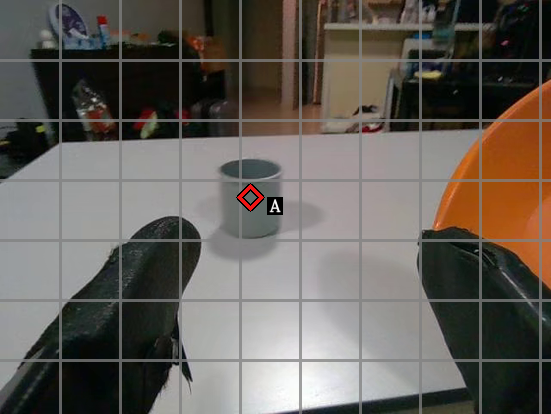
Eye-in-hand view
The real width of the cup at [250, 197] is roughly 0.066m.
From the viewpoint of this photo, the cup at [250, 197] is 0.379m away.
